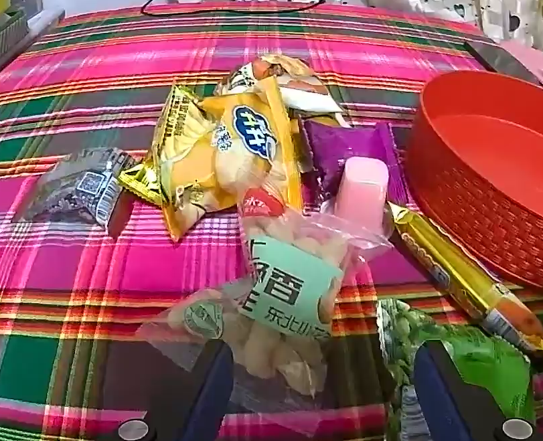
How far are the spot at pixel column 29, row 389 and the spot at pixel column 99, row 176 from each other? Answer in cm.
~13.0 centimetres.

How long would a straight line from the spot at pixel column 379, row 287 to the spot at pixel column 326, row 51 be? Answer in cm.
~34.2 centimetres.

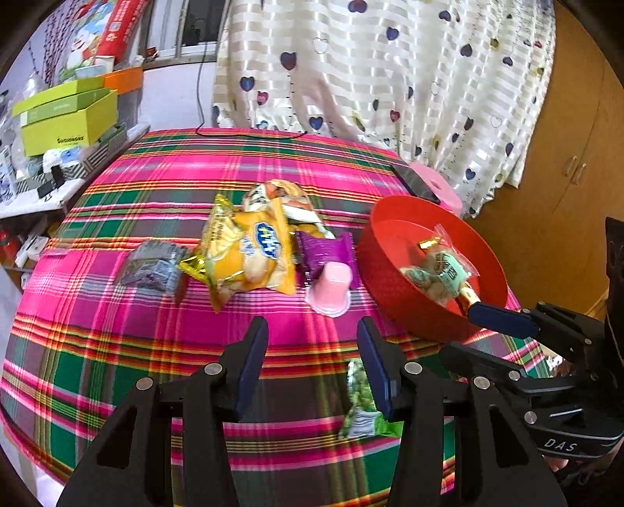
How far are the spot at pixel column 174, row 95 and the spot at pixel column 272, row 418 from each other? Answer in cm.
~87.4 centimetres.

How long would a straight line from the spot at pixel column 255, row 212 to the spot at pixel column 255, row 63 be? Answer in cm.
~56.5 centimetres.

